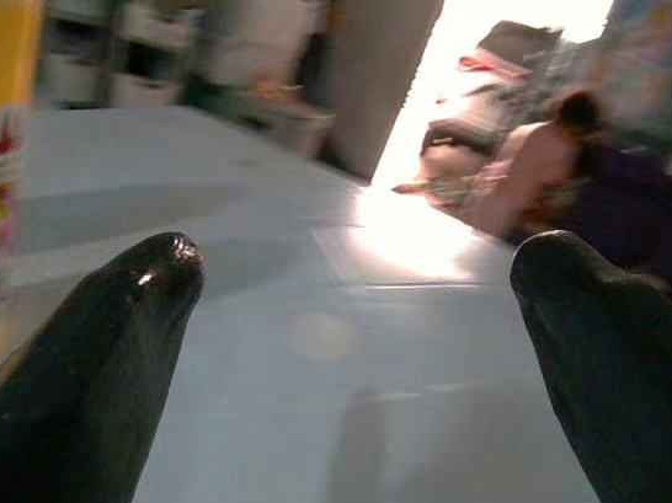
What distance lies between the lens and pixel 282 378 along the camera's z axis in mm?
253

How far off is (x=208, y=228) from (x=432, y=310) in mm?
186

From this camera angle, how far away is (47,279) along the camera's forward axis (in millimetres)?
267

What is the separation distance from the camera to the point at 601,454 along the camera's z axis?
7.5 cm

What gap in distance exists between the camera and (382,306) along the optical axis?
1.209 ft

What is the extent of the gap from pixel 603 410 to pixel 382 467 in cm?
16.5

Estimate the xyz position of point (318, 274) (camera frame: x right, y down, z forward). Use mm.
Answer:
(-14, 17, 379)

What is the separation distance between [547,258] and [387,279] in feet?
1.07

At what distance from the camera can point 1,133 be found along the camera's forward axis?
0.538 ft

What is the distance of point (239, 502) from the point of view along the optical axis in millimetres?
182

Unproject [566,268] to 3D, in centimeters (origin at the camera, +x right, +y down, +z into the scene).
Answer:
(3.9, 0.3, 8.5)

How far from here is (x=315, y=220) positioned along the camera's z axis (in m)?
0.49

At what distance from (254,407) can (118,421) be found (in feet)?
0.56

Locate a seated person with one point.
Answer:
(537, 175)

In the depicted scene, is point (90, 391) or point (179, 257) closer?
point (90, 391)

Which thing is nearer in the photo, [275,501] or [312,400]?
[275,501]

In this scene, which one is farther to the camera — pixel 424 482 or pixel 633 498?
pixel 424 482

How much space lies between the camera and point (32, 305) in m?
0.24
